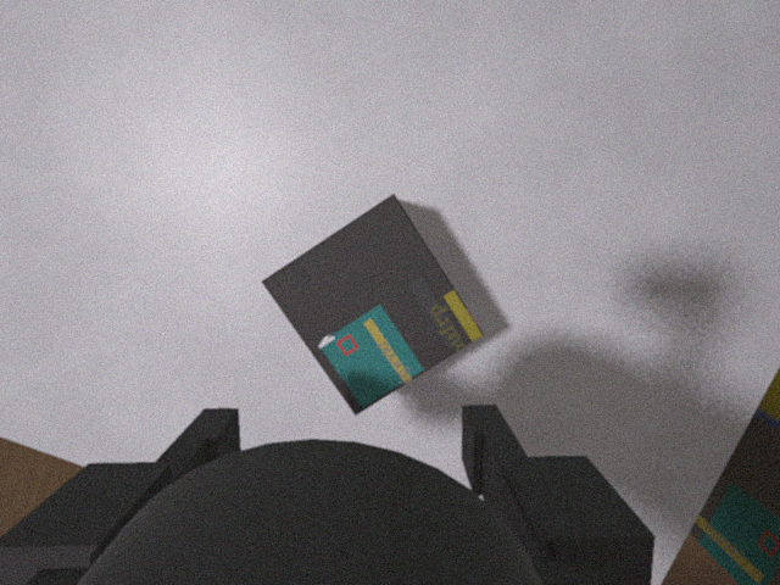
up or down in the cam view to aim at the box at (x=373, y=305)
Reply in plain English. For the fingers to point right at the box at (x=373, y=305), the wrist-cam view says move up.
In the wrist camera image, what side-to-side and up-down translation aligns the tool tip with the surface at (x=556, y=274)? Reply in plain English. The end effector points straight at the surface at (x=556, y=274) after shifting 0.113m right and 0.033m up.
Checking alignment with the surface at (x=530, y=266): does the arm go left or right? Reply in plain English. To reach the surface at (x=530, y=266), the hand has to go right.
